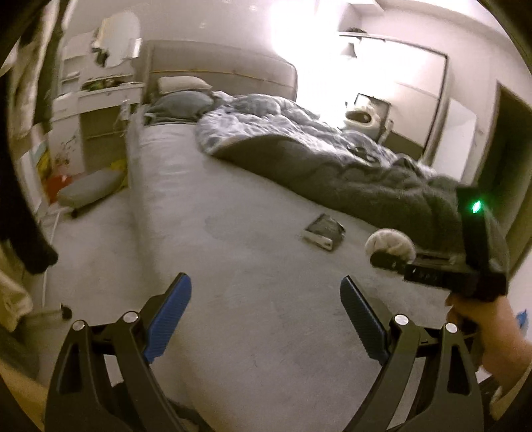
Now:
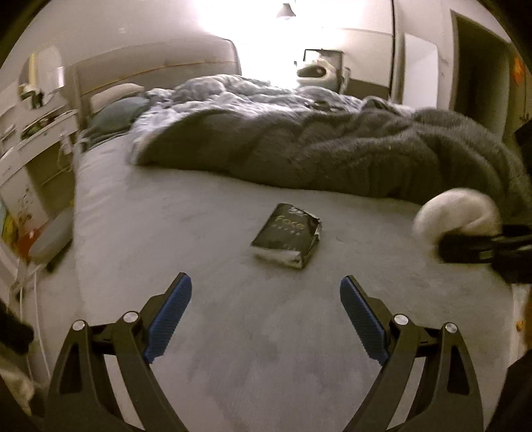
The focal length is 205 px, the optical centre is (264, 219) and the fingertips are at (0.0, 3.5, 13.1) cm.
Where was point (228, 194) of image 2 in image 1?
[288, 199]
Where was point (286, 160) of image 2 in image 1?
[331, 188]
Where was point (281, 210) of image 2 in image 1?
[323, 217]
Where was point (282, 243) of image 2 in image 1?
[322, 233]
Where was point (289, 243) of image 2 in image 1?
[327, 234]
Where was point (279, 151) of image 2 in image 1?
[327, 181]
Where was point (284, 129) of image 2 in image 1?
[334, 167]
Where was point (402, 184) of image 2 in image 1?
[403, 224]
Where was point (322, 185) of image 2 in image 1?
[350, 211]
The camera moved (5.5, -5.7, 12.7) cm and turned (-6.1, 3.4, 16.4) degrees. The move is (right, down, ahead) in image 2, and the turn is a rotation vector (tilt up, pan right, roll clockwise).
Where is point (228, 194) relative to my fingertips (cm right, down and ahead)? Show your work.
Match in image 1: (288, 199)
Lens distortion: small
With the camera's turn undone = (288, 199) rotated by (6.1, -3.4, -16.4) degrees = (266, 173)
Shift in x = 266 - 228 = 38 px
Pixels from centre = 266 - 264 = 2 px
Depth = (focal length * move right - pixels from centre * move ahead) / shift = (205 * 5.5 - 2 * 12.7) / 38 = (1127.5 - 25.4) / 38 = 1102.1 / 38 = 29.0 cm
Right of the camera = (x - centre x) * depth / focal length = (228 - 264) * 29.0 / 205 = -5.1 cm
Down from the camera = (y - centre y) * depth / focal length = (194 - 219) * 29.0 / 205 = -3.5 cm
From the fingertips = (right, down, depth) - fingertips = (-5.1, -3.5, 29.0) - (0.0, 3.5, 13.1) = (-5.1, -7.0, 15.9) cm
Is that point where the fingertips would close? no
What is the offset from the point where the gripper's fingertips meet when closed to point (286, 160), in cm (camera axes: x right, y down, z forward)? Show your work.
Match in image 1: (331, 188)
Lens distortion: too large to triangulate
Depth by eye ~ 28.1 cm
Right of the camera ~ 3.2 cm
Down from the camera ~ -8.5 cm
From the fingertips = (right, down, depth) - fingertips = (3.2, -8.5, 28.1) - (0.0, 3.5, 13.1) = (3.2, -12.0, 15.0) cm
Is that point where the fingertips would close? no
